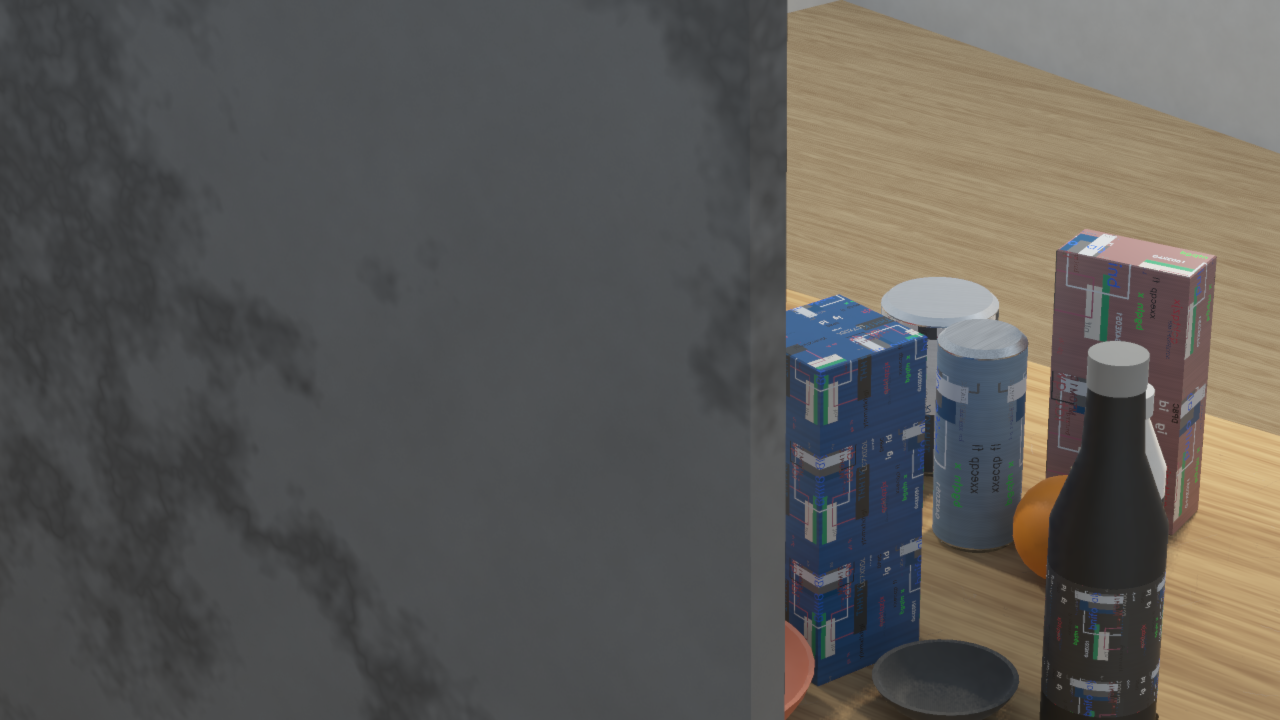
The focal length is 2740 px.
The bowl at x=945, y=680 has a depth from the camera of one hundred fifty-one centimetres.
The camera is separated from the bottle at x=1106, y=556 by one hundred thirty-seven centimetres.
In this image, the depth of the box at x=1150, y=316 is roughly one hundred sixty-two centimetres.
